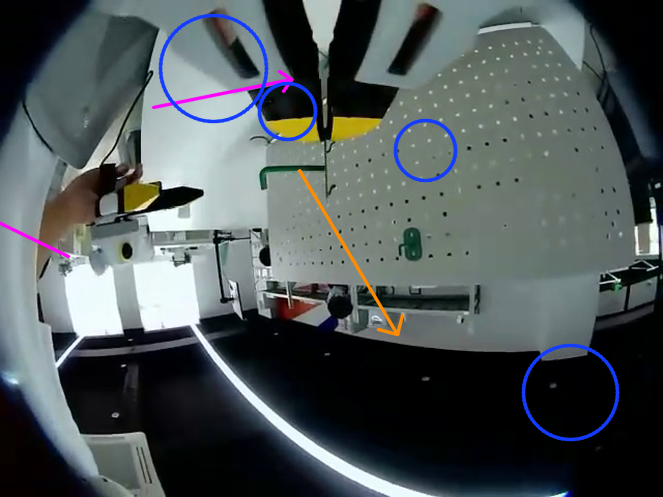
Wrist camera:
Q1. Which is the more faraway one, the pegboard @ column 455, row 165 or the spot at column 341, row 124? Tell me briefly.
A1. The pegboard @ column 455, row 165.

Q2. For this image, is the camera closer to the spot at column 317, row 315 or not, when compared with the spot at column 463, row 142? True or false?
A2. False.

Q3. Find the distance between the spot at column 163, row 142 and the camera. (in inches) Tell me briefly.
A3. Looks like 16 in.

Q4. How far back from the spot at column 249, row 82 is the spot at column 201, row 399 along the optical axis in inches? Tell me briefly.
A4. The spot at column 201, row 399 is farther by 85 in.

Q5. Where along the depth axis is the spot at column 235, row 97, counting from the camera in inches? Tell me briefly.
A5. 13 in, roughly.

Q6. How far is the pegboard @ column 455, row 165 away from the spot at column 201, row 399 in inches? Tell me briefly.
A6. The distance is about 146 in.

